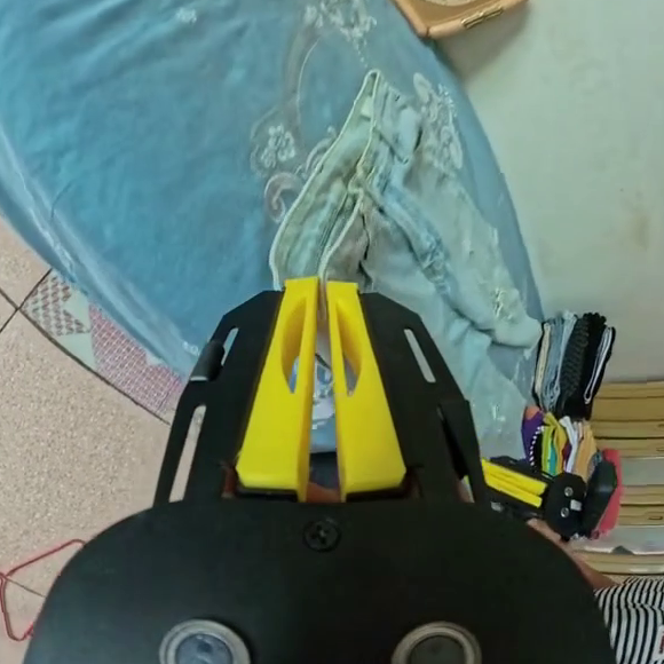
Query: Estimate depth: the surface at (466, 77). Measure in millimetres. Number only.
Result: 871
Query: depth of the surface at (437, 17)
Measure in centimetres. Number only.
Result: 63
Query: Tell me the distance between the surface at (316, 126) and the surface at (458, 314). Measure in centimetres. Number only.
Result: 49
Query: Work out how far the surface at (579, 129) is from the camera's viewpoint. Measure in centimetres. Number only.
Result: 82
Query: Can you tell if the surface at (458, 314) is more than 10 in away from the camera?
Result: yes
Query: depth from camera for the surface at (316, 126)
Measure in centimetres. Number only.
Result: 40
